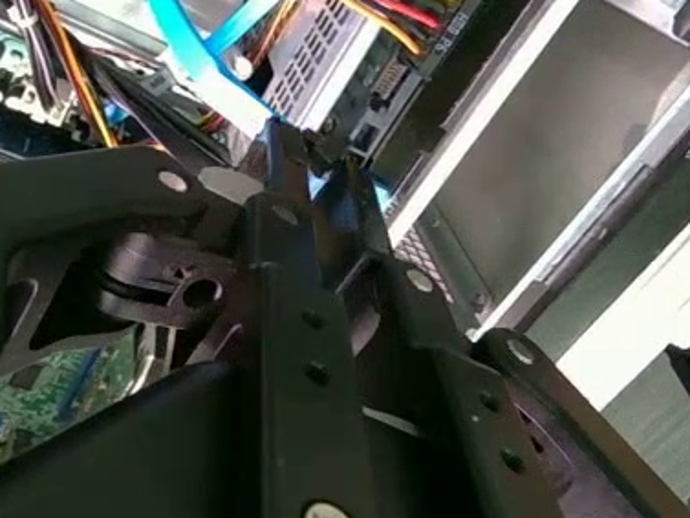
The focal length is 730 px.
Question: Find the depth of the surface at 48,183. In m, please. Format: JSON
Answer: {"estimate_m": 0.092}

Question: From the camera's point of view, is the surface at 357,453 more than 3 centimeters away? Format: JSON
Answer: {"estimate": true}

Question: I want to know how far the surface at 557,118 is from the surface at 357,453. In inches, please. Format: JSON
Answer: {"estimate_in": 8.6}

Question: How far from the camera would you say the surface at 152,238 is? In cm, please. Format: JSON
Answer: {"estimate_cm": 10.6}

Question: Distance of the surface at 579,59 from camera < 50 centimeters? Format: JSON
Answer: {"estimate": true}

